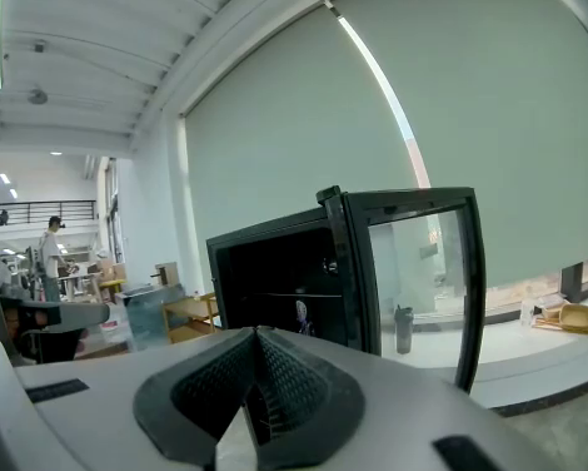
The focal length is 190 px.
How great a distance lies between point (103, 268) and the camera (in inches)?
97.95

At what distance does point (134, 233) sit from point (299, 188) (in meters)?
2.567

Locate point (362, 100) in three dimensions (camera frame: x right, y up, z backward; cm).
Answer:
(41.5, 75.3, -93.7)

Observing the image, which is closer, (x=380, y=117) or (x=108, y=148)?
(x=380, y=117)

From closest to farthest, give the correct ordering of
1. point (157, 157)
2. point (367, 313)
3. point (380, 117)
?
point (367, 313)
point (380, 117)
point (157, 157)

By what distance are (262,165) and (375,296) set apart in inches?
48.54

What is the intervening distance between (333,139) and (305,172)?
25.2cm

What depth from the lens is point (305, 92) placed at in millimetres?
1074

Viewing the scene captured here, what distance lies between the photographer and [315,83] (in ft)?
3.401

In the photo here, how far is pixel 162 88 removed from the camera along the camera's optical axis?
1407 millimetres

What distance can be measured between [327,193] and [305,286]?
9.80 inches

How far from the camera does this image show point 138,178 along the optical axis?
1.971 meters

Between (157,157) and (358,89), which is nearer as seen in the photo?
(358,89)

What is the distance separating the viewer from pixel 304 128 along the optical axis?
110.8 cm

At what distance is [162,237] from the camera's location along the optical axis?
5.455 feet

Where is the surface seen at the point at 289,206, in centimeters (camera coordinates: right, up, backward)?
(-2.6, 18.8, -120.7)

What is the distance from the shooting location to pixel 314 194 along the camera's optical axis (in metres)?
1.127

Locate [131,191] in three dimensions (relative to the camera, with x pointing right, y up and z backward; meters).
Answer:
(-2.399, 0.674, -2.145)

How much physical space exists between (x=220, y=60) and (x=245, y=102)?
1.831ft

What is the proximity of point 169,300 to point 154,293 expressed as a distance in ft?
0.475

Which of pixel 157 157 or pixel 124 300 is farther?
pixel 157 157

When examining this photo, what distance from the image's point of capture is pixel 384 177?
3.102 feet

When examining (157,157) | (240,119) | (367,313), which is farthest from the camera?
(157,157)
